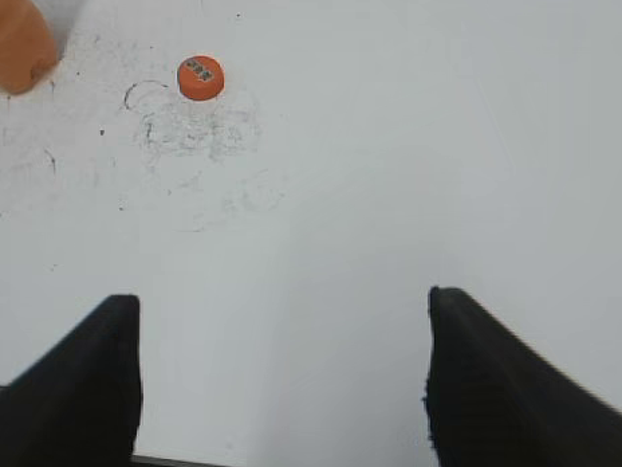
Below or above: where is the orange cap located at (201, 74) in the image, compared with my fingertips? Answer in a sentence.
The orange cap located at (201, 74) appears above the fingertips in the image.
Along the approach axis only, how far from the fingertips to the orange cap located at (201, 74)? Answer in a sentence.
In the gripper's forward direction, the gap from the tips to the orange cap located at (201, 74) measures 31.6 cm.
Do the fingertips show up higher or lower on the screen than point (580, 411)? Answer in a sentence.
In the picture, the fingertips appear higher than point (580, 411).
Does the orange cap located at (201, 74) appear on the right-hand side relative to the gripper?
No
